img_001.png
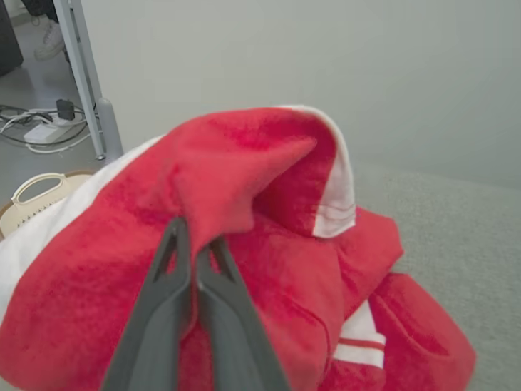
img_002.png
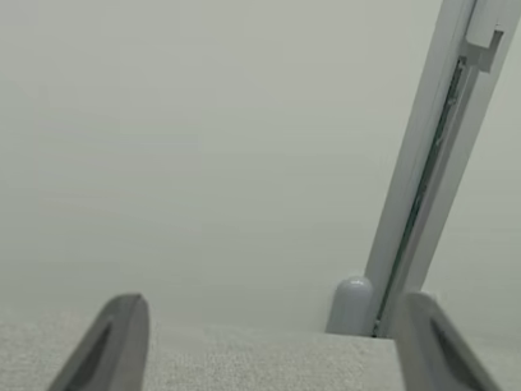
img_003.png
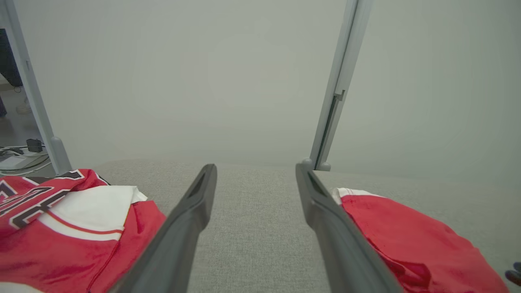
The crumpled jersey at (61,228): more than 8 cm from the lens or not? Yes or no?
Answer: Yes
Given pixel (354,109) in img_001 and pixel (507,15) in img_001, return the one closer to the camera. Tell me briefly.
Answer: Pixel (507,15) in img_001, it seems.
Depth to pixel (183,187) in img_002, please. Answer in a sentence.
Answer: The depth is 60.2 cm.
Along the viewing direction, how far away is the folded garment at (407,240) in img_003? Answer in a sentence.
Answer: It's roughly 21.2 cm from the lens.
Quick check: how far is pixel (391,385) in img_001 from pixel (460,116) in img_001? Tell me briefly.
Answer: Straight line: 55.4 cm.
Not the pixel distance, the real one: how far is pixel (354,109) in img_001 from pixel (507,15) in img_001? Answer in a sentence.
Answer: It's about 23.2 cm.
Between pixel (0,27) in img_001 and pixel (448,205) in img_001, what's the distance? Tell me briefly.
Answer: Best guess: 179.4 cm.
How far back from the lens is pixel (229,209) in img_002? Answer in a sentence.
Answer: It's roughly 61.3 cm from the lens.
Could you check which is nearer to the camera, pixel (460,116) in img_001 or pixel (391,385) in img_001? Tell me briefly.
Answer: Pixel (391,385) in img_001.
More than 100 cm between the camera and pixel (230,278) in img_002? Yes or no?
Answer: No
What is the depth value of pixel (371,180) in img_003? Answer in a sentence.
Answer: That's 43.1 cm.
